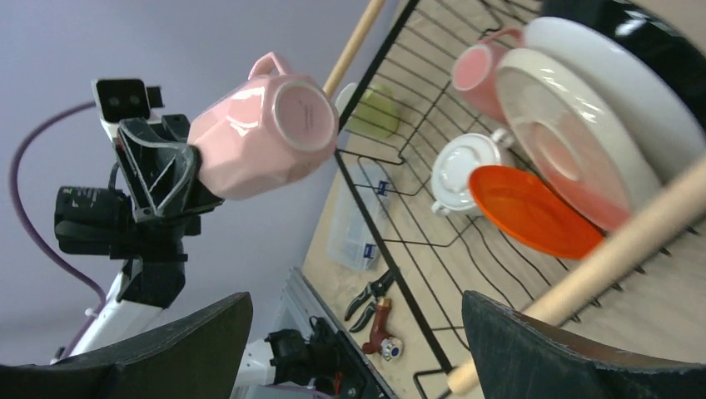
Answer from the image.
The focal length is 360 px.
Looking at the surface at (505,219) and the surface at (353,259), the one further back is the surface at (353,259).
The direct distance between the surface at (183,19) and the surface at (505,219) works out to 65cm.
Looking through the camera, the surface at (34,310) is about 70cm away.
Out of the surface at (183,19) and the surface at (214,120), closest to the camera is the surface at (214,120).
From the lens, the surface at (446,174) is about 49cm away.
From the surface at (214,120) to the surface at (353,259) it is 48cm.
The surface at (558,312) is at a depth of 23cm.
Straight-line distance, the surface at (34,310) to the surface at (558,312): 91cm.
